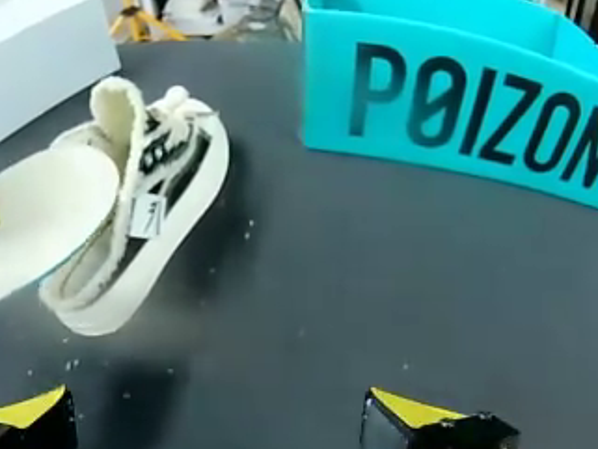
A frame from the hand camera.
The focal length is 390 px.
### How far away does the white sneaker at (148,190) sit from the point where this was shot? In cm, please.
27.5 centimetres from the camera.

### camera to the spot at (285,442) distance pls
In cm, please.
Approximately 22.6 centimetres.

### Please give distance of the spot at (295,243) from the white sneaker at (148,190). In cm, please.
Estimated: 12.9 centimetres.

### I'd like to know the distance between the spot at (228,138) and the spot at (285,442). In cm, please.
It comes to 32.0 centimetres.

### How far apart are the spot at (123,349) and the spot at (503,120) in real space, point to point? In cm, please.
Roughly 39.9 centimetres.

